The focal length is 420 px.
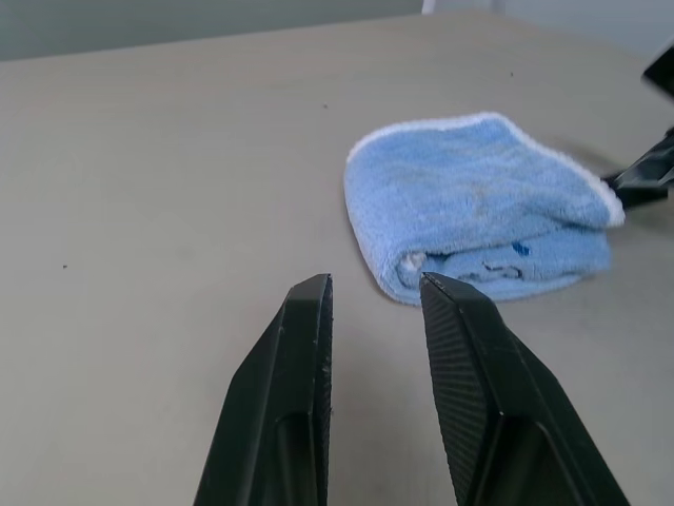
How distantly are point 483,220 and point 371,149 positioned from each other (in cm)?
10.5

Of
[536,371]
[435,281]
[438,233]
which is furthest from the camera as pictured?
[438,233]

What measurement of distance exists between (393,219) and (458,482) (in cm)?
17.2

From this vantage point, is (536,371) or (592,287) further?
(592,287)

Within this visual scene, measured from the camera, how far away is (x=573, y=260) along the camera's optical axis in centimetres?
23.7

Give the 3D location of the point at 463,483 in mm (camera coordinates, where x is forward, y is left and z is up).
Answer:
(69, -21, -38)

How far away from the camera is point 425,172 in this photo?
0.899 feet

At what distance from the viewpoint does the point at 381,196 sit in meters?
0.25

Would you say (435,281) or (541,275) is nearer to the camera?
(435,281)

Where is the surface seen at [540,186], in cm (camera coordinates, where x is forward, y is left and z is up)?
(25.0, -12.3, 4.2)

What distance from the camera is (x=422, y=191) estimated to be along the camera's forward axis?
0.824 feet

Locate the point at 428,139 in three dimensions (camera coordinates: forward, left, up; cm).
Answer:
(30.4, -6.7, 8.4)

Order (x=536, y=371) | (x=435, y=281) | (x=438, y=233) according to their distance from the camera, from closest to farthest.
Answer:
(x=536, y=371)
(x=435, y=281)
(x=438, y=233)

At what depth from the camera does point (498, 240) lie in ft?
0.75

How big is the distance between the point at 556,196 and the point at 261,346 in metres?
0.22

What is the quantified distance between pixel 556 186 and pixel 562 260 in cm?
4.8

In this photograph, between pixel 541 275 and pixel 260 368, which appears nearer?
pixel 260 368

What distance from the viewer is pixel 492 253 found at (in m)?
0.23

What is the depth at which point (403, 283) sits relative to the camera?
0.752ft

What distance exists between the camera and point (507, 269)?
0.23 meters

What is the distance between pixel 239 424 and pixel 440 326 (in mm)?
44

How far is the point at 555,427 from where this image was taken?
0.191ft
